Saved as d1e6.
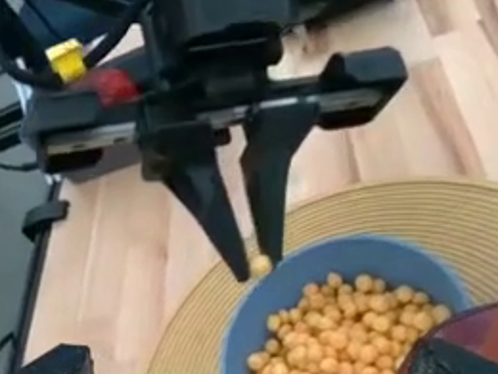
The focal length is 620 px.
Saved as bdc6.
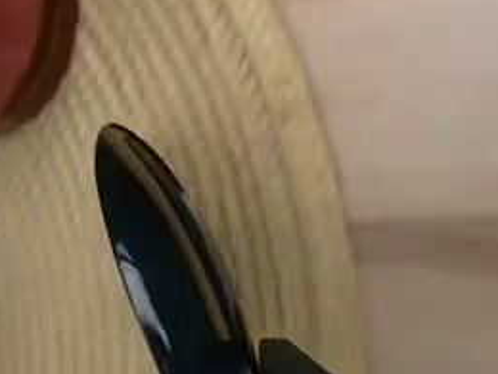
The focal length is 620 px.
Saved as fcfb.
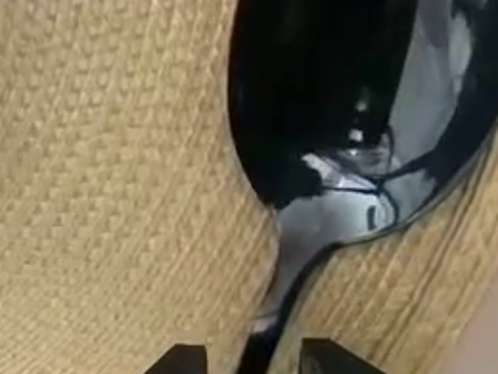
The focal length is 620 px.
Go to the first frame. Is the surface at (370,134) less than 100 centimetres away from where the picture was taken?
yes
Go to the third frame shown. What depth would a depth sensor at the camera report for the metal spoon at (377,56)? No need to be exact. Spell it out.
eleven centimetres
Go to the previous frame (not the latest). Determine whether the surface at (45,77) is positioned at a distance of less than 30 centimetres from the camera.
yes
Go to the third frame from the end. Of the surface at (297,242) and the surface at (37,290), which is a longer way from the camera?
the surface at (37,290)
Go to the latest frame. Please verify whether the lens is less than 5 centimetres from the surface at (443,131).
no
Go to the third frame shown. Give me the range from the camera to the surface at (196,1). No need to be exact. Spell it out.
twelve centimetres
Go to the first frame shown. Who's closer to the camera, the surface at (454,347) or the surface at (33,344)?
the surface at (454,347)
